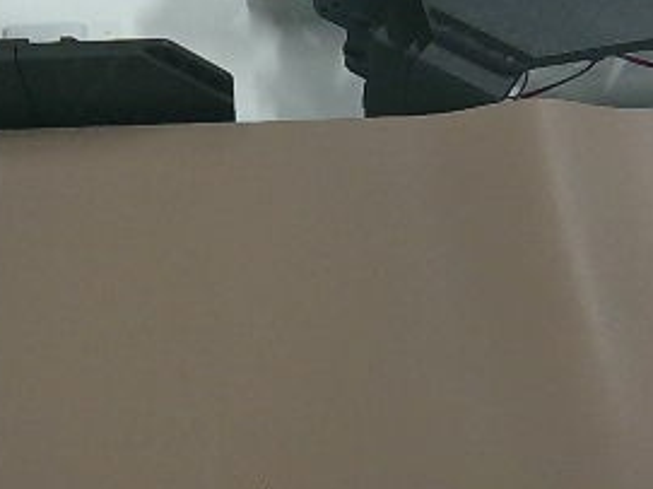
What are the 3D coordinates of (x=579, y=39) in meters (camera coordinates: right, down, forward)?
(0.133, -0.108, 0.597)

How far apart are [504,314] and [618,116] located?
5.32 inches

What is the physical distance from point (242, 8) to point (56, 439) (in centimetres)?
36.6

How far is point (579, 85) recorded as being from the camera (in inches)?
28.67

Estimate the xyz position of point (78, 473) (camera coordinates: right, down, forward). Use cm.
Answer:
(-11.1, 10.3, 49.7)

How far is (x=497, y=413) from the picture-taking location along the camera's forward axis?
518mm

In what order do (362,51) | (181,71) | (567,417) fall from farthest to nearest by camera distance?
(362,51) > (181,71) > (567,417)

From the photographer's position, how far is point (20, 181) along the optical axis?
569 mm

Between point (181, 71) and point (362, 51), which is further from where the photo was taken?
point (362, 51)

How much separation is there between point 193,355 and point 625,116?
261 mm

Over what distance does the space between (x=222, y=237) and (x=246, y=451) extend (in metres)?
0.112

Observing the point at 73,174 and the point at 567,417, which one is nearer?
the point at 567,417

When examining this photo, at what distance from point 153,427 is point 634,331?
0.761 ft

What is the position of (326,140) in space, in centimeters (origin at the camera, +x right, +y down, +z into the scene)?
(0.0, -5.4, 58.7)

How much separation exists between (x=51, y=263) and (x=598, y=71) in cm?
38.3

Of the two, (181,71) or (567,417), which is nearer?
(567,417)

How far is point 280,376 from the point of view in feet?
1.714

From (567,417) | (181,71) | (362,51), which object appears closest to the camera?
(567,417)

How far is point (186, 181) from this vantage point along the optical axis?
1.877 feet

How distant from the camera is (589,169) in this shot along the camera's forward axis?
22.95 inches

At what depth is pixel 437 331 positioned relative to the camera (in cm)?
53.7

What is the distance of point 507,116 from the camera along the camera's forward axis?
59.7cm

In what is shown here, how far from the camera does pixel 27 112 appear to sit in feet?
1.909
